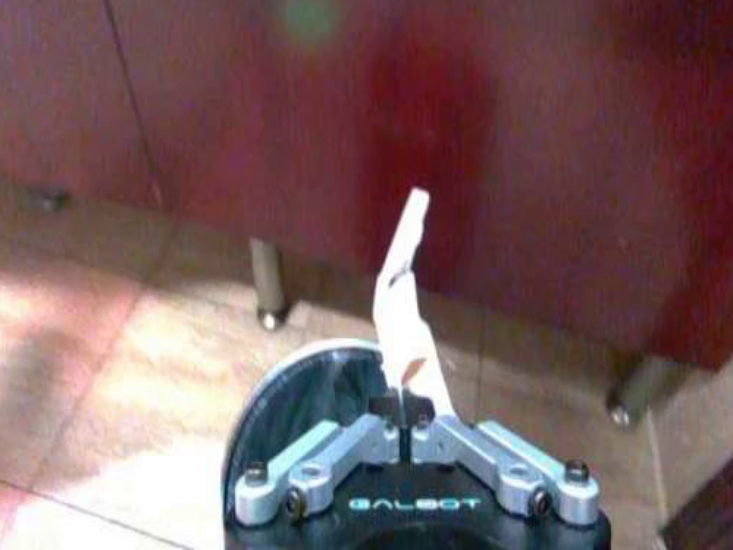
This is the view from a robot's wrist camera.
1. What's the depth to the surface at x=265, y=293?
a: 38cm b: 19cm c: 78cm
c
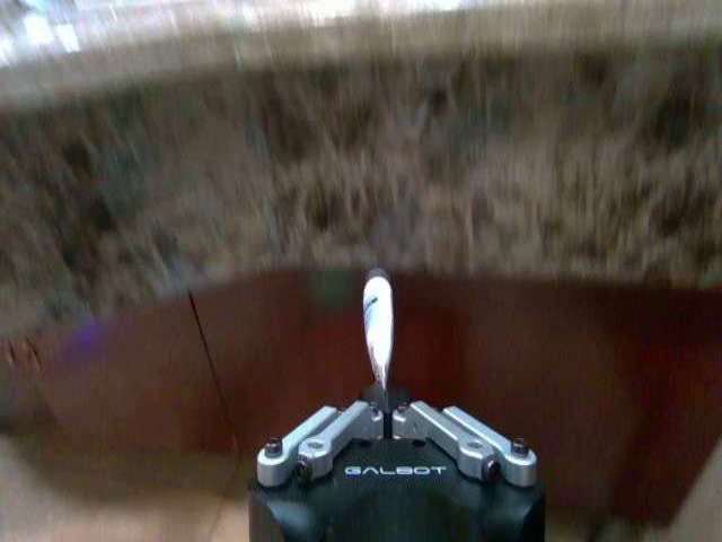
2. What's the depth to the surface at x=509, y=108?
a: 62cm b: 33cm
b
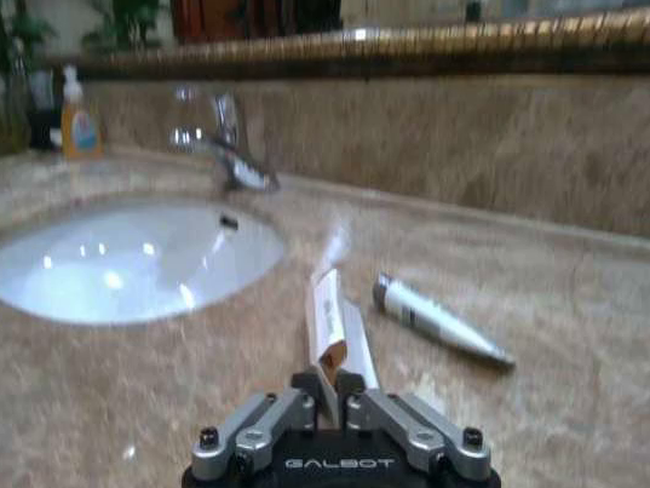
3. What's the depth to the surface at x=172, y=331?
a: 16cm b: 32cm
b
